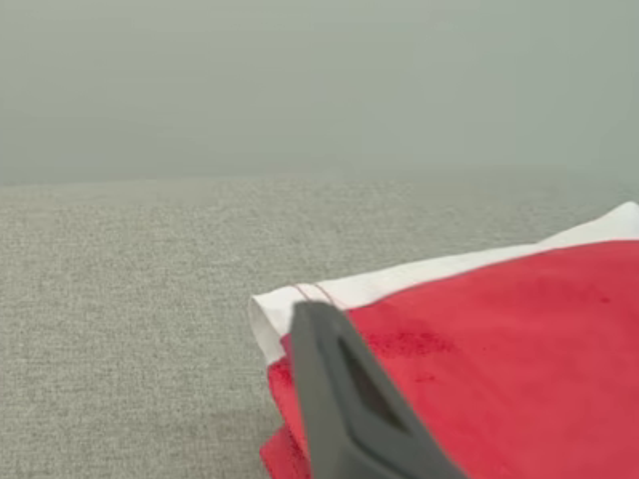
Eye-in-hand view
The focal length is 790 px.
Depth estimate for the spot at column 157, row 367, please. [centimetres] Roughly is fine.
It's about 27 centimetres away.
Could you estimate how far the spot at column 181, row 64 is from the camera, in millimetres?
Around 680 millimetres.
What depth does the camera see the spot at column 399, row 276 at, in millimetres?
About 224 millimetres from the camera.
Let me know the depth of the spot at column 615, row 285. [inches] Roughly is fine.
Approximately 9 inches.
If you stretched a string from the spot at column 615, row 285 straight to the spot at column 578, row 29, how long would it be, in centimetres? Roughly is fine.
About 60 centimetres, straight-line.
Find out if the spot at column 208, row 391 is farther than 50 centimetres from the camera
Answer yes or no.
No
